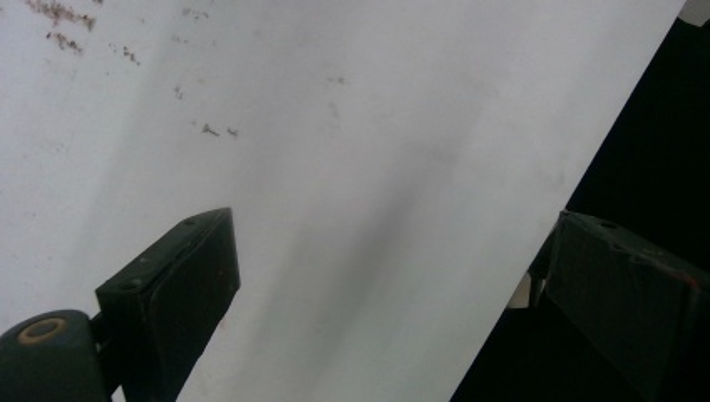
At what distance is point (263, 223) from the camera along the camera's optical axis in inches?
7.26

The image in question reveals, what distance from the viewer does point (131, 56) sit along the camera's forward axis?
169mm

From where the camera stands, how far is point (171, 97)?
17.3cm

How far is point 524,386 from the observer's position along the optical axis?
1.087ft

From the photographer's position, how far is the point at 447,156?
18.7cm

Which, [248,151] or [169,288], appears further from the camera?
[248,151]

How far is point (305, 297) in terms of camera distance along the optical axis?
0.628 feet

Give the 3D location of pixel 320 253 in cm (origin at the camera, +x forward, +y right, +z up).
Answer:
(18.9, -1.7, -2.7)

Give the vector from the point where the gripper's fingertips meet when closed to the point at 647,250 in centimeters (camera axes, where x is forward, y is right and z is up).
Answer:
(-3.8, 5.0, -0.3)

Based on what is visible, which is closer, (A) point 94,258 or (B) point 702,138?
(A) point 94,258

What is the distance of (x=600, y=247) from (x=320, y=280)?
13.5 centimetres

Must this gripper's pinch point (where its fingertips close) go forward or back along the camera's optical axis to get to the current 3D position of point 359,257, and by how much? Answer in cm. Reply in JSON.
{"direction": "forward", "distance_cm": 7.8}

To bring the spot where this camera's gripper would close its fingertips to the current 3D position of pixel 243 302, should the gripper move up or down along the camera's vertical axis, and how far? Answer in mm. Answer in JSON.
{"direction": "down", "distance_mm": 47}

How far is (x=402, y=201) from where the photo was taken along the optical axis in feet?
0.62

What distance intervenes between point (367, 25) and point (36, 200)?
18.1 centimetres

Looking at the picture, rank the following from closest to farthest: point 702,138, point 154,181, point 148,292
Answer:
point 148,292, point 154,181, point 702,138

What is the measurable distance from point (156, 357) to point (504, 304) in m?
0.18

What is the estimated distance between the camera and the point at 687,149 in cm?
29.9

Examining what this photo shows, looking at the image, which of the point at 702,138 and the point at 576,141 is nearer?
the point at 576,141

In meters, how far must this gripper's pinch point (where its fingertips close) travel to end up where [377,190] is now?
0.07

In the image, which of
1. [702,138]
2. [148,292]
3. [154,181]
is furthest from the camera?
[702,138]

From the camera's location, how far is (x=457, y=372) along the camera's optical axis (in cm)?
20.4

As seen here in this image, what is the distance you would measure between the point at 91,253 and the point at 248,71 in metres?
0.12

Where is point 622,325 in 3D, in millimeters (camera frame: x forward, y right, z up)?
(75, 56, -26)

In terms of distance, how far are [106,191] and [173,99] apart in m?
0.06

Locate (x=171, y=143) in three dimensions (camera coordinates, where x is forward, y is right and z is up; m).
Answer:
(0.176, -0.088, 0.028)

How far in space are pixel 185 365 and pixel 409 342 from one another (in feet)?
0.50
